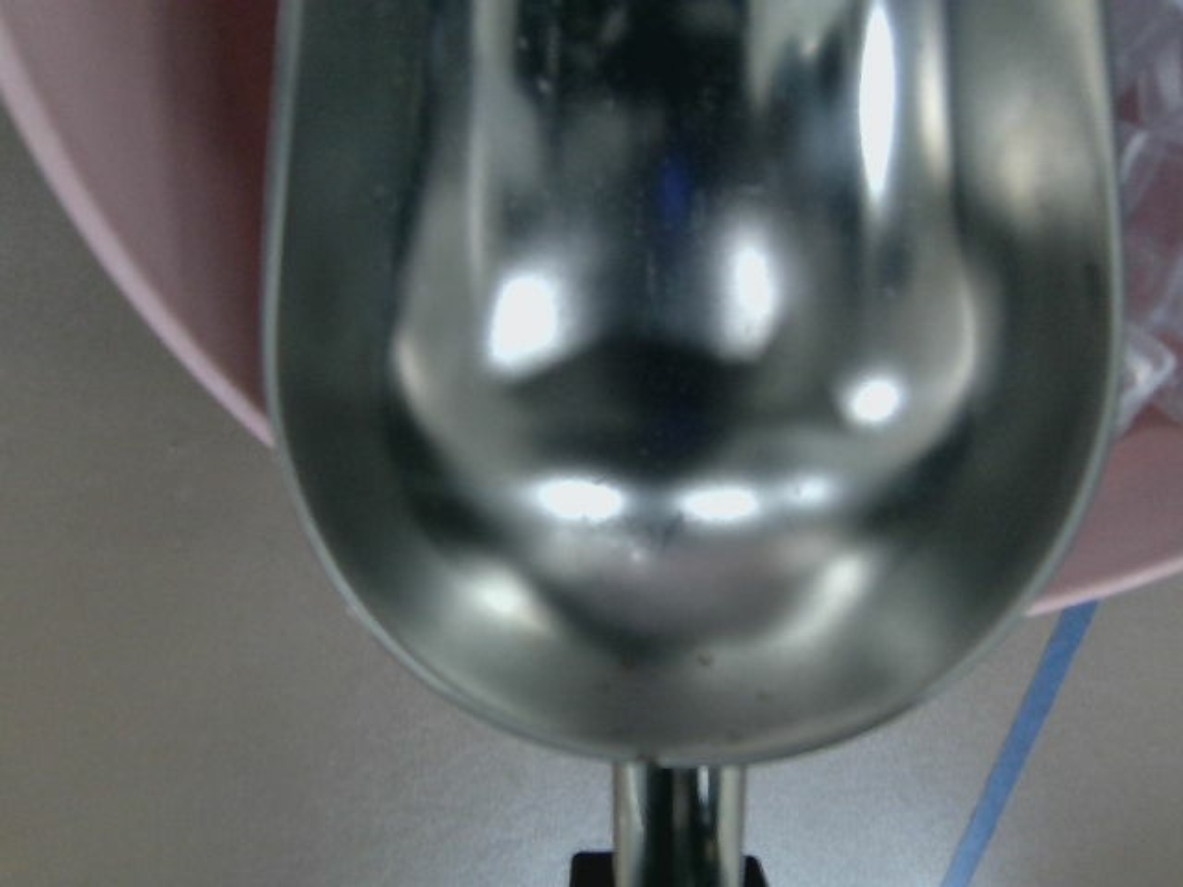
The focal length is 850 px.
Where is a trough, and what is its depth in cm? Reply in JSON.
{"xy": [682, 368], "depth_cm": 9.7}
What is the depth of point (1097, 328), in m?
0.102
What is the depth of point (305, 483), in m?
0.103
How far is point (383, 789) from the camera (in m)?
0.273
